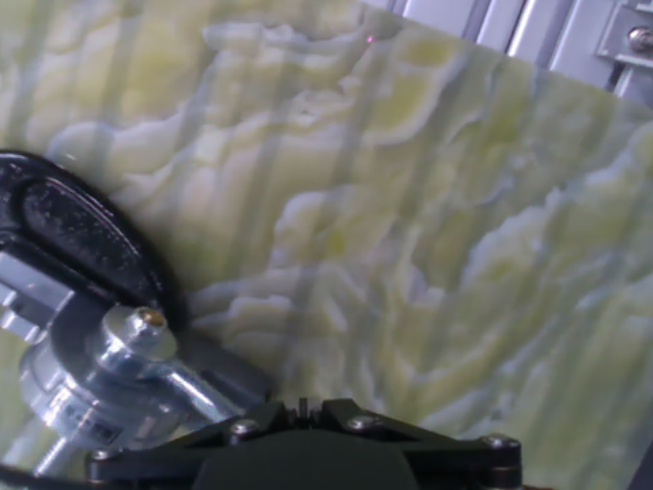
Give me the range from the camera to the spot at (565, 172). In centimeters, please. Around 32.3 centimeters.
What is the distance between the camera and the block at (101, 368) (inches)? It's 9.9 inches away.
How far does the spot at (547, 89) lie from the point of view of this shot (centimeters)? Looks like 31.0 centimeters.
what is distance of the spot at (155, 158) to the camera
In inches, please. It's 11.9 inches away.
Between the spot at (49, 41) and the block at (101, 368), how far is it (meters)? roughly 0.152 meters
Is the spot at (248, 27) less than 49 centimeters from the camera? Yep
